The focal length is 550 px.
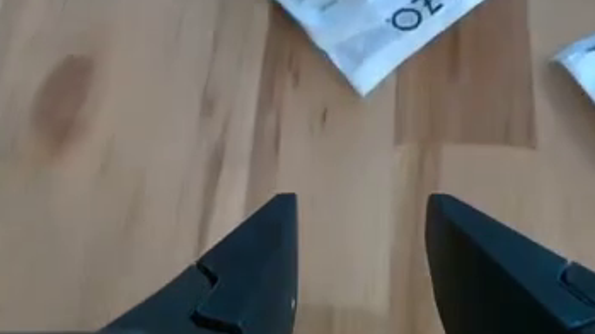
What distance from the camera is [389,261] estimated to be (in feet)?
0.521

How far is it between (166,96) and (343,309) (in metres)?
0.087

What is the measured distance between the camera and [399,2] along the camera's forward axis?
180mm

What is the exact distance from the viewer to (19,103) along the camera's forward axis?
18.3 cm

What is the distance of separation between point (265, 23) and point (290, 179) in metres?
0.056

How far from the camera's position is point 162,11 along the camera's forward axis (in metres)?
0.190

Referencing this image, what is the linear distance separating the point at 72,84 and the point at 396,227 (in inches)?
4.52

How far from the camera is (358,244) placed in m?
0.161

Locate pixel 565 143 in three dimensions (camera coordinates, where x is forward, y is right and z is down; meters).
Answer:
(0.164, 0.081, -0.007)

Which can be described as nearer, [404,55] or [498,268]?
[498,268]

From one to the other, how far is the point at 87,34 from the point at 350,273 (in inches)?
4.69

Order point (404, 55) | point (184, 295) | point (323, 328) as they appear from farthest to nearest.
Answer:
point (404, 55) → point (323, 328) → point (184, 295)

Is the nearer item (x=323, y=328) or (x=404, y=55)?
(x=323, y=328)

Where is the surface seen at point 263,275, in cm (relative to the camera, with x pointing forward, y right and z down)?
(7.2, -0.4, 1.4)

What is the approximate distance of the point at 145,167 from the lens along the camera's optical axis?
17.3 centimetres

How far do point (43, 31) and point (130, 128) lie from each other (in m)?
0.051

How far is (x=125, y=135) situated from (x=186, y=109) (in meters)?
0.021

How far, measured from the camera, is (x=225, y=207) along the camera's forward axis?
167mm

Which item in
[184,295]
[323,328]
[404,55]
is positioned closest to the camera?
[184,295]

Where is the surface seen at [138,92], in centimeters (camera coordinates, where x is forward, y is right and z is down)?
(18.1, -5.2, -2.4)

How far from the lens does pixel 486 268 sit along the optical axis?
7.8cm

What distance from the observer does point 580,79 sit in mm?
166

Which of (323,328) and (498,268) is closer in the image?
(498,268)
